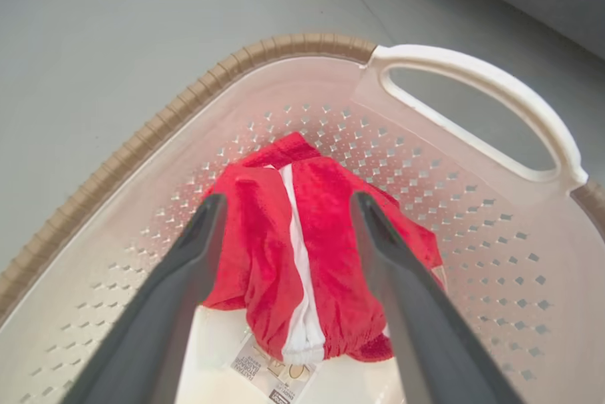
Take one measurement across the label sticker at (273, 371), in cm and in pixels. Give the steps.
Physical span: about 5.8 cm
Opposite edges: (239, 351), (304, 390)
Span in the image = sqrt((304 - 239)^2 + (390 - 351)^2) = 76 px
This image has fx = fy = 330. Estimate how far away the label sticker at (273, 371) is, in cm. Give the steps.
Depth = focal length * physical span / span in the image = 330 * 5.8 / 76 = 25.2 cm
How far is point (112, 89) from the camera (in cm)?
33.3
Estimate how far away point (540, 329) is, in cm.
17.0
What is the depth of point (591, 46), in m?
0.299
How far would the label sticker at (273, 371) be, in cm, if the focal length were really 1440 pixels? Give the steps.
Depth = focal length * physical span / span in the image = 1440 * 5.8 / 76 = 109.9 cm
